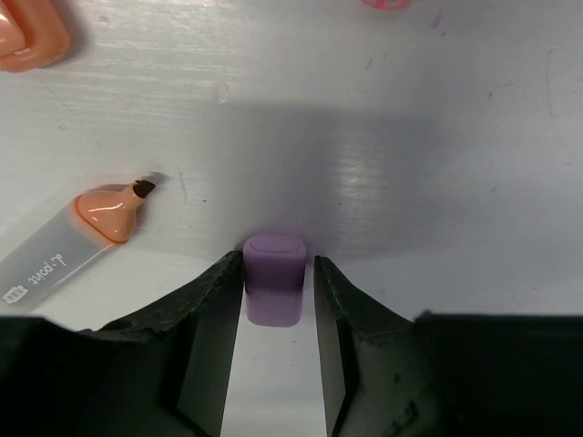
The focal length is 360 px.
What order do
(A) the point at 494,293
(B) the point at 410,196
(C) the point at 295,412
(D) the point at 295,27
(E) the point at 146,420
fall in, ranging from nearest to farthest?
(E) the point at 146,420 < (D) the point at 295,27 < (B) the point at 410,196 < (A) the point at 494,293 < (C) the point at 295,412

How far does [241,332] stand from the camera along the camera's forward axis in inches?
6.90

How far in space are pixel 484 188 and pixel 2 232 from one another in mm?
188

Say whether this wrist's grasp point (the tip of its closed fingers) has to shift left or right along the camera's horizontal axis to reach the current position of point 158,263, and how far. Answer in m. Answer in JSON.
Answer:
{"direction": "left", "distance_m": 0.050}

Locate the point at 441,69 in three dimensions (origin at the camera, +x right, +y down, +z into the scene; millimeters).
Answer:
(46, -47, 110)

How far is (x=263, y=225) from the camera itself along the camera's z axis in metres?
0.140

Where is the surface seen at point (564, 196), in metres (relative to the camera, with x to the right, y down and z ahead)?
(0.105, -0.010, 0.136)

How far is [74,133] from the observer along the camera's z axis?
0.390 ft

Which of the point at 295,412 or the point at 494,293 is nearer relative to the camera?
the point at 494,293

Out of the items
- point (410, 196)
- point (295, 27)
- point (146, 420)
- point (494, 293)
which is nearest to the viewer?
point (146, 420)

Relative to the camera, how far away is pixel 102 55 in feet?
0.348

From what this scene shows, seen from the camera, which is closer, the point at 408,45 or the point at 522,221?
the point at 408,45

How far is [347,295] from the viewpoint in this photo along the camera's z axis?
0.098 metres

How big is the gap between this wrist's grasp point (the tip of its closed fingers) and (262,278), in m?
0.015

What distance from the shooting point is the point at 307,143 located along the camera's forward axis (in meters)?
0.122

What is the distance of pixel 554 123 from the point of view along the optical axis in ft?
0.393

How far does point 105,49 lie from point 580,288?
8.39 inches

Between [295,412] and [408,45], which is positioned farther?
[295,412]

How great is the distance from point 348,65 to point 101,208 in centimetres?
9.6

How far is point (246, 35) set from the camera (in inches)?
4.09

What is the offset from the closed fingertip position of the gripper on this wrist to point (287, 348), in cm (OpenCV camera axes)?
(0.4, 4.8, 3.3)

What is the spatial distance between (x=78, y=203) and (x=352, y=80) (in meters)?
0.102

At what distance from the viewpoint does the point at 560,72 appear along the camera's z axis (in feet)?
0.364

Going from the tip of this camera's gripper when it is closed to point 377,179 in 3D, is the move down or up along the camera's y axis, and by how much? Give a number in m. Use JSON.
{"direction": "up", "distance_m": 0.032}

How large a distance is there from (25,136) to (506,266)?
19.3 centimetres

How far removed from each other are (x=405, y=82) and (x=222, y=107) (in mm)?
59

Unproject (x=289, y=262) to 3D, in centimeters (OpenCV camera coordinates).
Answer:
(-0.1, 1.5, 13.3)
